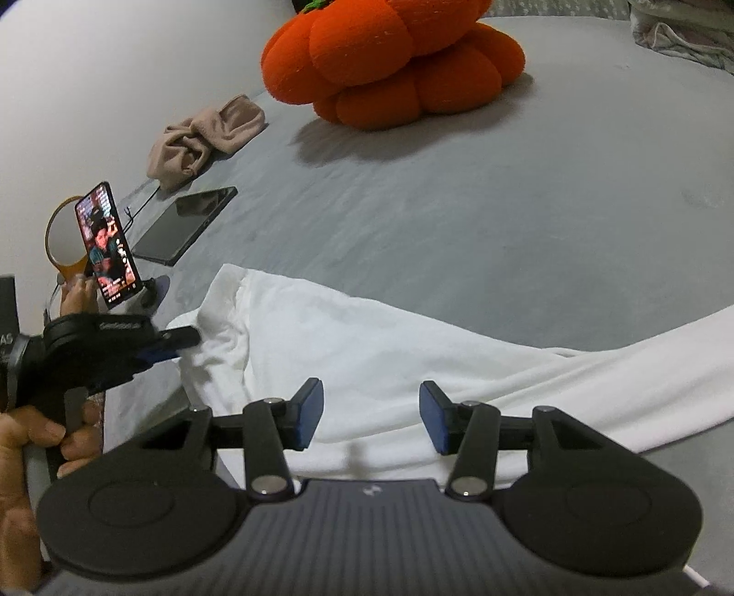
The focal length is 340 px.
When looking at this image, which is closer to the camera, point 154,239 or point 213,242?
point 213,242

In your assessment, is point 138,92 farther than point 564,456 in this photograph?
Yes

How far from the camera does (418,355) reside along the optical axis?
0.212 meters

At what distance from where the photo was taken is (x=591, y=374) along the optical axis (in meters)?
0.164

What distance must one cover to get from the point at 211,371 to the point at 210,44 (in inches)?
80.50

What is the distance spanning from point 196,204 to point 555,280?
1.908ft

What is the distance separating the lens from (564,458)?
0.061 metres

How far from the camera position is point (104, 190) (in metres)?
0.343

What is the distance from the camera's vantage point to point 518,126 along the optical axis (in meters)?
0.353

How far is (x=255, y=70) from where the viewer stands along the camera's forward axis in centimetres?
167.7

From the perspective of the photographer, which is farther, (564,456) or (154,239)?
(154,239)

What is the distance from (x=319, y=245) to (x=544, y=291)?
0.709 ft

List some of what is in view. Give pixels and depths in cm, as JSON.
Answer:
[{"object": "white garment", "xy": [390, 349], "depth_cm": 22.5}, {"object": "bed", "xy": [505, 206], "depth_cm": 27.8}]

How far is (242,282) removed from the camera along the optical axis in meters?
0.323

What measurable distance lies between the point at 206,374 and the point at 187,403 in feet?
0.129

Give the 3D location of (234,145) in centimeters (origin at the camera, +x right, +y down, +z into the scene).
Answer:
(-31.3, -36.9, 68.3)

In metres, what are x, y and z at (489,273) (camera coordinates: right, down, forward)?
(0.088, -0.024, 0.243)

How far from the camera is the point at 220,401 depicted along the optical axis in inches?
9.98
